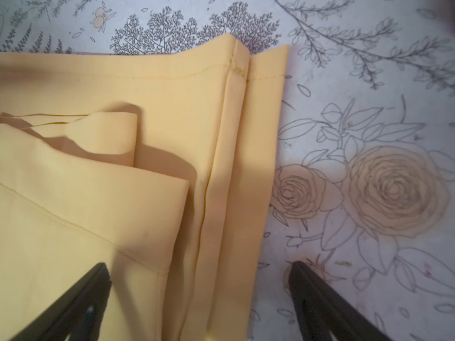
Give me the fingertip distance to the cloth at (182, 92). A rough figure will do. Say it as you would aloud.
Nine centimetres
